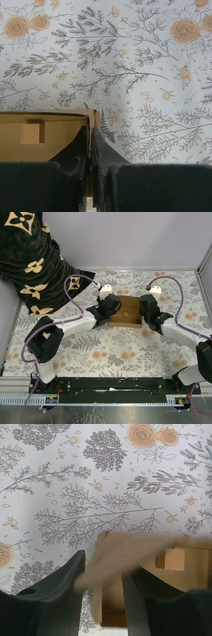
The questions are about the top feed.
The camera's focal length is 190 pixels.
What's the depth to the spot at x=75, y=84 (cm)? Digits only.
28.0
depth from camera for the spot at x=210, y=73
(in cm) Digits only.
27.7
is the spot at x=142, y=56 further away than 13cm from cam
yes
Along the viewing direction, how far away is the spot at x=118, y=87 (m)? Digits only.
0.277
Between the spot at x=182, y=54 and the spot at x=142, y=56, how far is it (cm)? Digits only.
5.7
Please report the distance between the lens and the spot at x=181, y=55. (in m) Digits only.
0.283
